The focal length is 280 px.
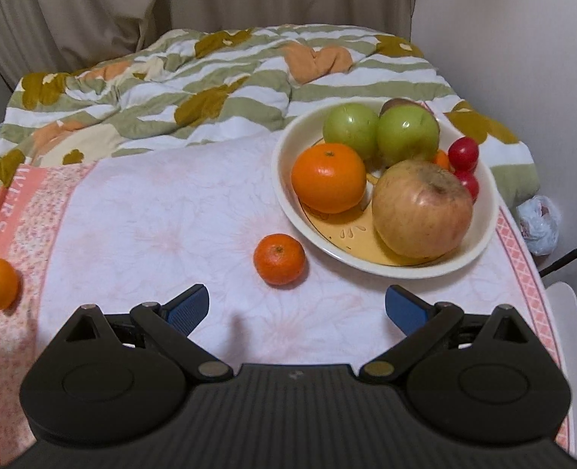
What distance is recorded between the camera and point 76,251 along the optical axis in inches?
8.92

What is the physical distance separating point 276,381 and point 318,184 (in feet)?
0.53

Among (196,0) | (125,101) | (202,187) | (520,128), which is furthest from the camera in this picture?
(196,0)

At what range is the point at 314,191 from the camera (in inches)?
7.90

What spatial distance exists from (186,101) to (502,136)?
2.381ft

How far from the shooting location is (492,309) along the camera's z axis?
0.581 feet

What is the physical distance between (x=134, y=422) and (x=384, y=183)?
18.0 cm

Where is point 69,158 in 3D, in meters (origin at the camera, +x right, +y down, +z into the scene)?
(-0.564, -0.185, 0.543)

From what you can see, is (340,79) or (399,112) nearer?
(399,112)

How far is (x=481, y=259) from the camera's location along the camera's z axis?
20.0 cm

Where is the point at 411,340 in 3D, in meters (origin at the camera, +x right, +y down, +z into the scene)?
(0.034, 0.030, 0.069)

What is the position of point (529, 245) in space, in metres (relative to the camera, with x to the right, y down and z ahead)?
(0.611, 0.037, 0.521)

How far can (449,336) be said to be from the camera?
7.2 centimetres

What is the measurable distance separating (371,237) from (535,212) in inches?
25.45

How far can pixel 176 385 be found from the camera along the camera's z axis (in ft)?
0.17

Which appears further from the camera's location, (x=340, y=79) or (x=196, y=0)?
(x=196, y=0)

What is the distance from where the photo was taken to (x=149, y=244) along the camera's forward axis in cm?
22.7

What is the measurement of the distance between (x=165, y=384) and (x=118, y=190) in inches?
10.90

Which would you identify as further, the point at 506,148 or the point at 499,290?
the point at 506,148

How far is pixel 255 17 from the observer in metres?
1.00

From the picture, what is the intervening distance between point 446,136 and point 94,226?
0.38m

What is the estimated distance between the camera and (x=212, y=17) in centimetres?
97.4

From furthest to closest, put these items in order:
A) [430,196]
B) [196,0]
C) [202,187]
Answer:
[196,0]
[202,187]
[430,196]
